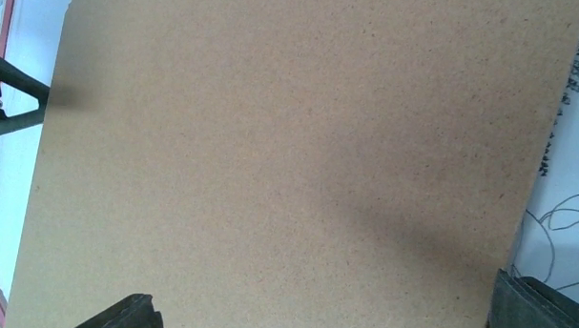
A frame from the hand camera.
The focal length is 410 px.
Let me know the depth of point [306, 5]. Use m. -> 0.143 m or so.
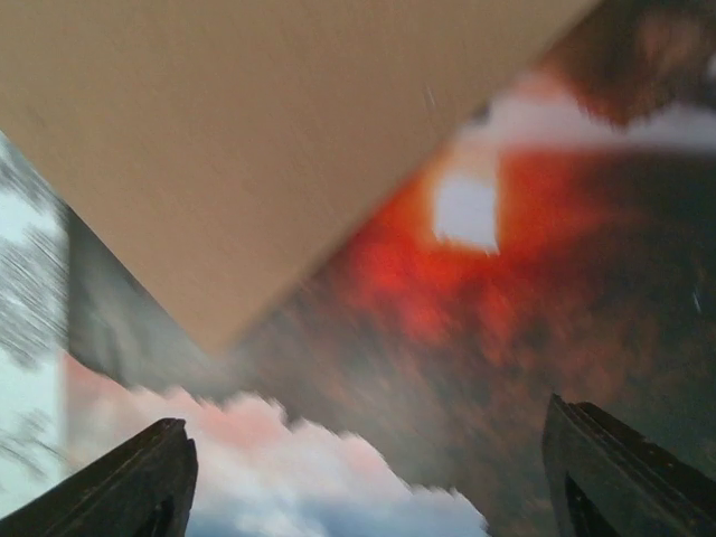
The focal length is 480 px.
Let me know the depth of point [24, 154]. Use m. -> 0.179 m or so.
